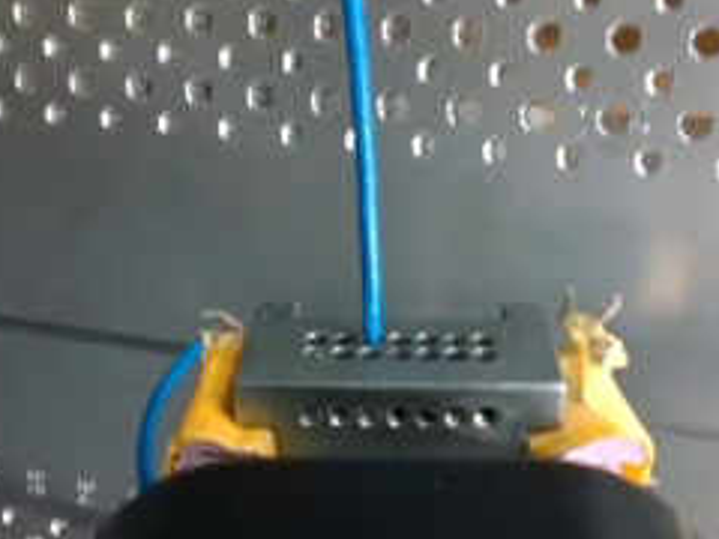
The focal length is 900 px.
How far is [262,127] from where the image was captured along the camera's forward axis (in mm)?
282

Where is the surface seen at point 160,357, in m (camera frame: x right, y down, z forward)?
(-0.067, 0.030, 0.305)

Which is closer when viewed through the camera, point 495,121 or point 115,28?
point 495,121

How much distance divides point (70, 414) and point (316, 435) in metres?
0.221

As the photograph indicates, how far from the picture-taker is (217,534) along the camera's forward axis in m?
0.082

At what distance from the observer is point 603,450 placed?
0.384 feet

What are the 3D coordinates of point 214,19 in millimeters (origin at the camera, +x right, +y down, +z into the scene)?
(-44, -76, 284)

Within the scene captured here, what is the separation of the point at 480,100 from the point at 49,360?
175 millimetres

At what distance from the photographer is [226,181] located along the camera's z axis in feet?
0.948

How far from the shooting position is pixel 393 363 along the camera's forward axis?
12.3cm

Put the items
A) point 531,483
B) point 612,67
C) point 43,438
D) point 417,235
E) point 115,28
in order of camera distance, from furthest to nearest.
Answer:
point 43,438
point 115,28
point 417,235
point 612,67
point 531,483

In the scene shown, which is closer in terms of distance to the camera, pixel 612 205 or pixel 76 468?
pixel 612 205

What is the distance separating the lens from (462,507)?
84 millimetres

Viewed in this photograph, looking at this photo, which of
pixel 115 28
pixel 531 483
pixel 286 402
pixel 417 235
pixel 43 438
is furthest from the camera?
pixel 43 438

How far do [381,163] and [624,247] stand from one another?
0.075 metres

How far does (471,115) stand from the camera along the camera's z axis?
26.0 cm

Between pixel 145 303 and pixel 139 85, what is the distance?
0.232 ft

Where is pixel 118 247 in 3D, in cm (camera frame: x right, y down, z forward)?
(-8.0, -0.7, 30.5)

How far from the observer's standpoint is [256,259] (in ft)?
0.945

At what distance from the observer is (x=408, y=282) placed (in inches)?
10.68

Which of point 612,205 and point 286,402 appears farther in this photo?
point 612,205

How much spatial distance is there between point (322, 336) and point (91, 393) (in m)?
0.208
